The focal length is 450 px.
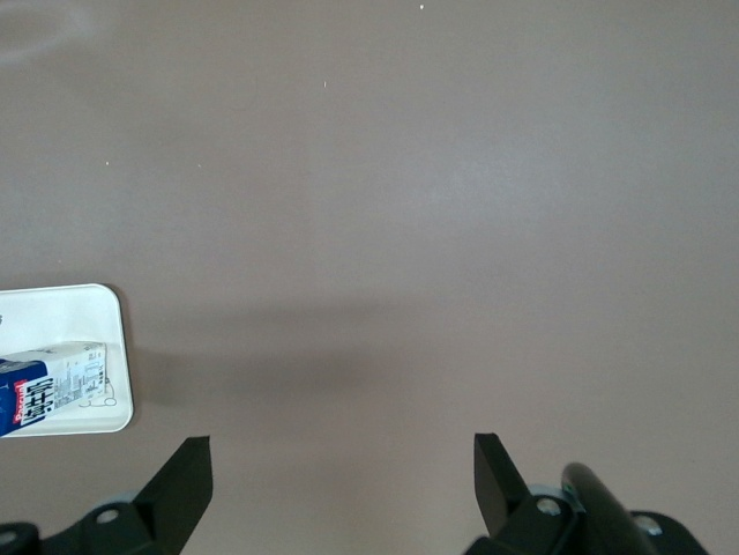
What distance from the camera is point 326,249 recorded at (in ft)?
2.00

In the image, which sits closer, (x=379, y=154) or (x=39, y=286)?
(x=379, y=154)

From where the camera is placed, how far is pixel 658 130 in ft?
1.84

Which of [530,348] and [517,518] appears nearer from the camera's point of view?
[517,518]

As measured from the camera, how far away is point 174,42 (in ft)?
1.97

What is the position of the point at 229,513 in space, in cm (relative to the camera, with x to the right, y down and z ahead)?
(-21.3, 34.8, 65.8)

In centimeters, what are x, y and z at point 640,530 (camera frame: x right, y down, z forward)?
(5.7, 5.3, 9.4)

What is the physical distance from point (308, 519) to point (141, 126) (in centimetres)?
60.8

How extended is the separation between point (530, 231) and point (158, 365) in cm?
55.4

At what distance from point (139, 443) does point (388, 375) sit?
1.271 feet

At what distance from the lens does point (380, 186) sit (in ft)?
1.96

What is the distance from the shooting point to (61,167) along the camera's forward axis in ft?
2.06

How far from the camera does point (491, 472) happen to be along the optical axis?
0.12 m

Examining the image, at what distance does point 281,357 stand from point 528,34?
53.8cm

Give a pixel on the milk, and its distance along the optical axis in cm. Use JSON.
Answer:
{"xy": [52, 386], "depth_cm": 54.8}

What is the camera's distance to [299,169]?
0.60 m

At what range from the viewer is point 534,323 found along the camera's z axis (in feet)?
1.96
